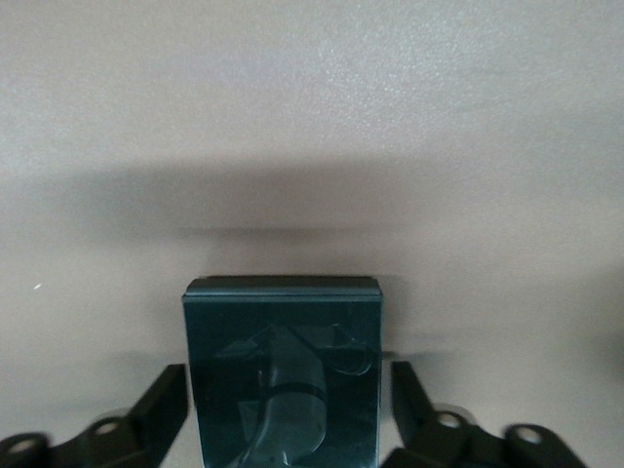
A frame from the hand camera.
Measured in 3D, the distance from pixel [373, 247] to pixel [418, 279] is 0.8 inches.
Of pixel [258, 26] and pixel [418, 279], the more distant from the viewpoint is pixel [418, 279].
The real-world distance between pixel [420, 337] and pixel [262, 63] is approximately 4.6 inches.
In camera coordinates, pixel [420, 337] has a depth of 5.9 inches.
Measured from the camera, pixel [202, 97] is 5.1 inches away.
In this image, the depth of pixel [262, 63] is roughly 4.9 inches.
Pixel [258, 26] and pixel [373, 279] sit about 3.8 inches from each other.
The camera sees pixel [373, 279] at a depth of 5.5 inches.
